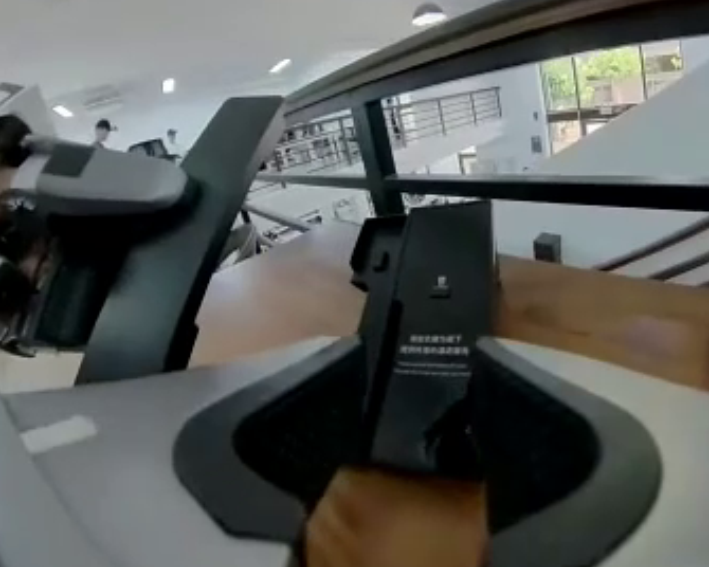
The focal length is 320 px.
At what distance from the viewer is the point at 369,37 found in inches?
160.81

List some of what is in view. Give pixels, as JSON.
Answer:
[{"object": "black labelled slab", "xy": [432, 331]}]

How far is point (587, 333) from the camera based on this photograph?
8.93 inches

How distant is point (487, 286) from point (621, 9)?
289 mm

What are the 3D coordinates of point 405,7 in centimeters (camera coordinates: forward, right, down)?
(400.4, 68.5, -455.3)

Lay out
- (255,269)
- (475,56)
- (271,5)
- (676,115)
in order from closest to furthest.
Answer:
1. (475,56)
2. (255,269)
3. (676,115)
4. (271,5)

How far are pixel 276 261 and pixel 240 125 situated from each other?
1.230 feet

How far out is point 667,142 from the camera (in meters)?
0.975

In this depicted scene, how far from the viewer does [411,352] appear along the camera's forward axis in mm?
211

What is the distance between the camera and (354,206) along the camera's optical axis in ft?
16.857

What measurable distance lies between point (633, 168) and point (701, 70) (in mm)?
612

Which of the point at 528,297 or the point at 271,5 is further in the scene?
the point at 271,5

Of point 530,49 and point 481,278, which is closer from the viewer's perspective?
point 481,278

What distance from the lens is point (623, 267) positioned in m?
1.469

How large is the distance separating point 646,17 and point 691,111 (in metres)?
1.523

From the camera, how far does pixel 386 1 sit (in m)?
3.871

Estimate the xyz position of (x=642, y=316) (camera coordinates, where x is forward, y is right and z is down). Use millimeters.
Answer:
(209, 232, 44)

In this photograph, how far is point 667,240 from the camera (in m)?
1.179
